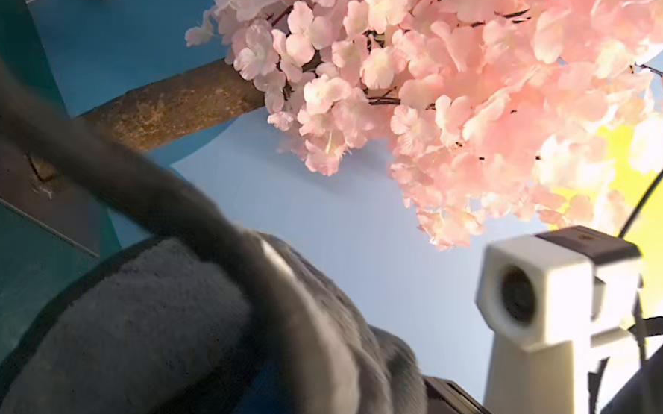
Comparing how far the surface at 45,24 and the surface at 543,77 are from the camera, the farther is the surface at 45,24.
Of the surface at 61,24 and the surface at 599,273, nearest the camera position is the surface at 599,273.
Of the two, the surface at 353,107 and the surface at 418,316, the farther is the surface at 418,316.
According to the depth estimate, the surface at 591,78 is 387mm from the camera.
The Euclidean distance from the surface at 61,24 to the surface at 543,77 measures 531mm.
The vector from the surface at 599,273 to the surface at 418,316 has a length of 449mm.
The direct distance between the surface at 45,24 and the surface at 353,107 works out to 411mm.
